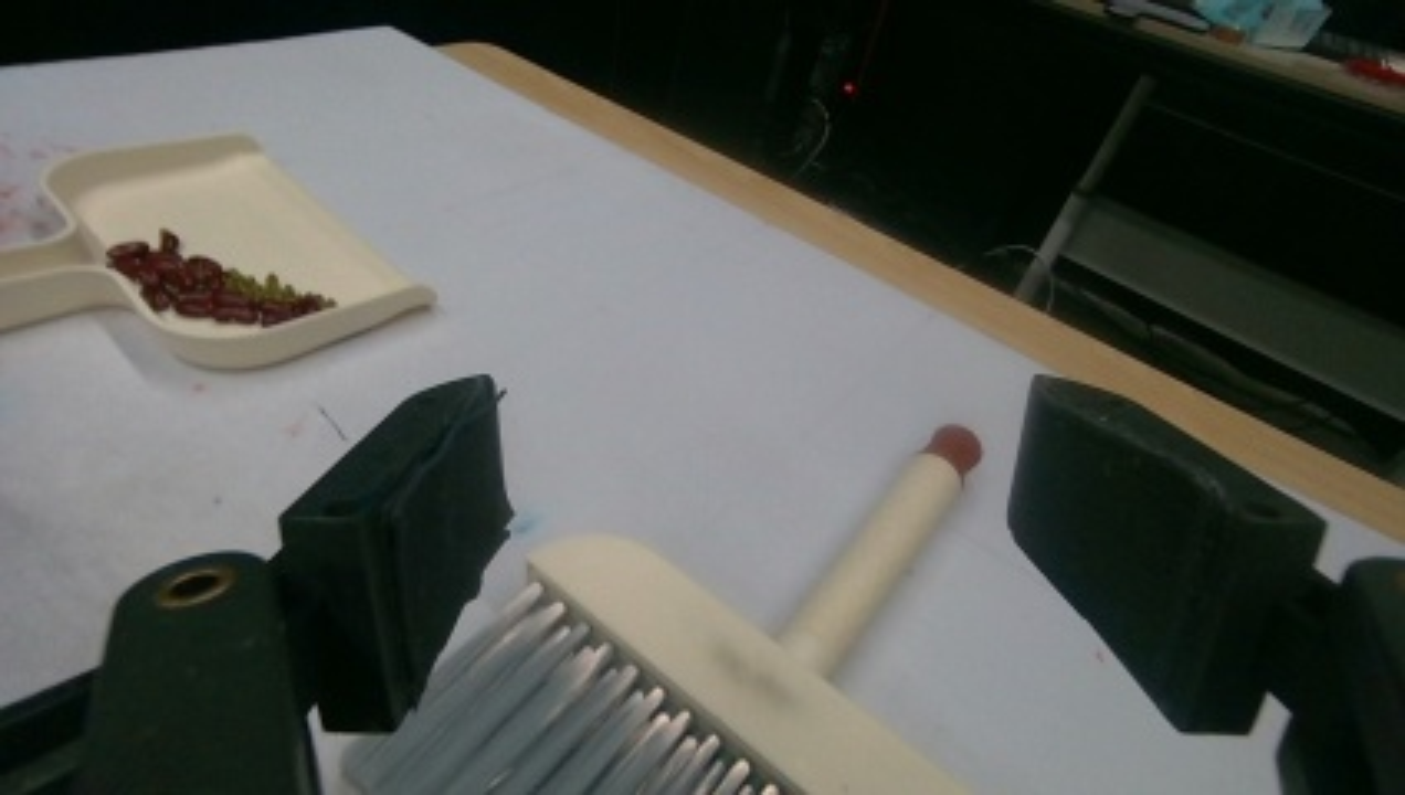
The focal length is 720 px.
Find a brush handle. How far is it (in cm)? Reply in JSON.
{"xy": [846, 597], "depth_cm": 23.4}
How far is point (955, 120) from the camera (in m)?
1.71
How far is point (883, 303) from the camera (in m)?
0.41
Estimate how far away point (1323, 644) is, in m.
0.06
